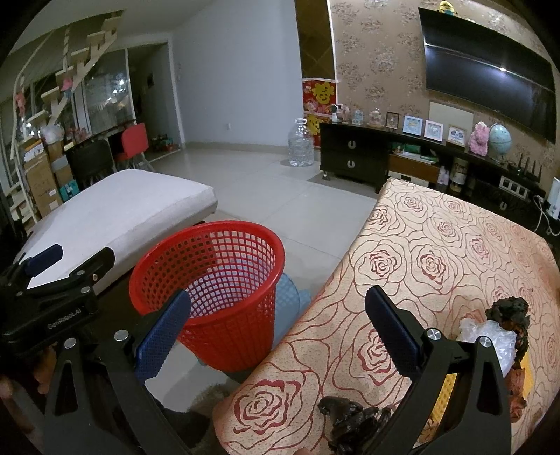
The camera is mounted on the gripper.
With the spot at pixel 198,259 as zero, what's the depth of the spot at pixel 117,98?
5.9 ft.
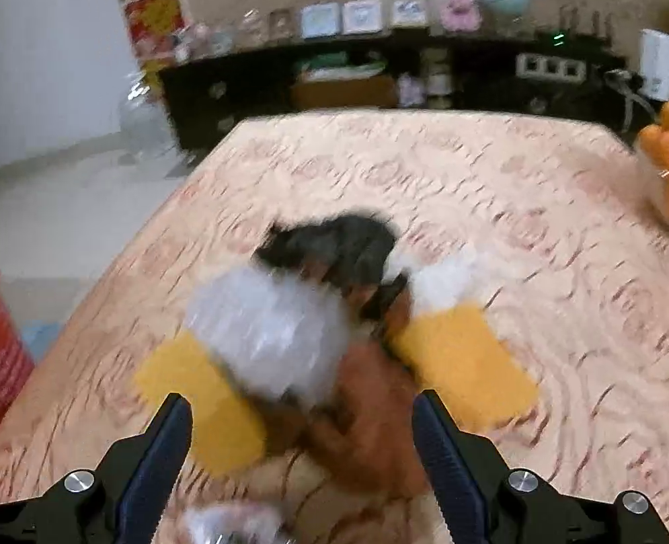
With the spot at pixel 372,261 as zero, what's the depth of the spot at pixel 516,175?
0.8 ft.
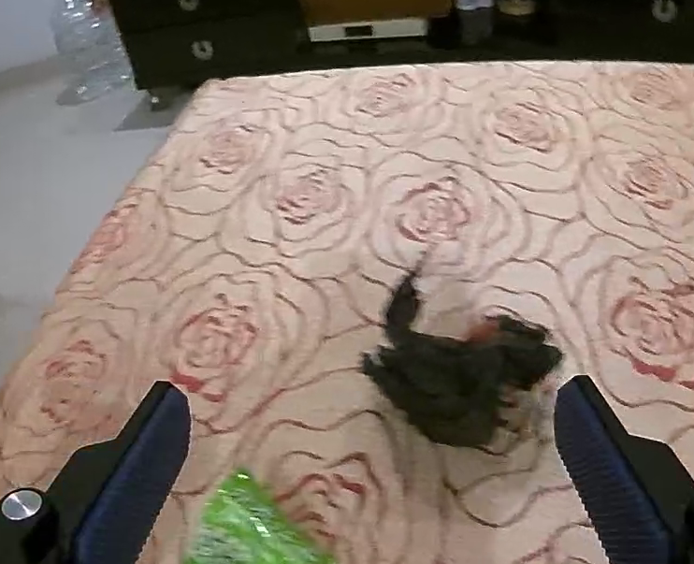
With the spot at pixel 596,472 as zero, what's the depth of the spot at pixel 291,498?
0.6 ft.
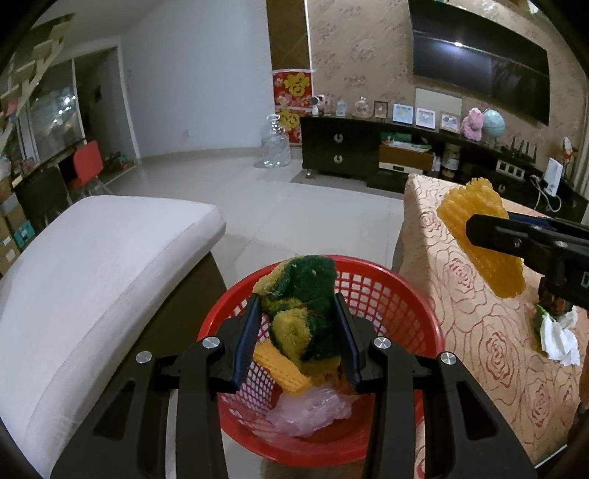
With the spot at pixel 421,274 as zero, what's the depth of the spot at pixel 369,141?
3.0 ft.
